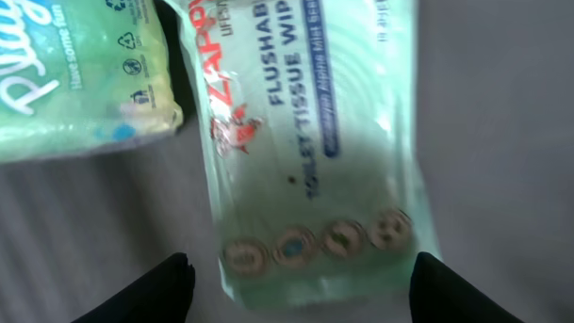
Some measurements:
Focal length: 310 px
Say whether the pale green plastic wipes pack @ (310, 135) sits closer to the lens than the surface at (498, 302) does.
Yes
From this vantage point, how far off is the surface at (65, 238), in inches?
4.6 inches
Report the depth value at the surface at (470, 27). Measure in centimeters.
10.8 centimeters
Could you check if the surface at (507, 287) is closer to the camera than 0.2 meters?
Yes
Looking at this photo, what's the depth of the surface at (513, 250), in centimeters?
11.9 centimeters
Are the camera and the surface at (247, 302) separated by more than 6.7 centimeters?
Yes
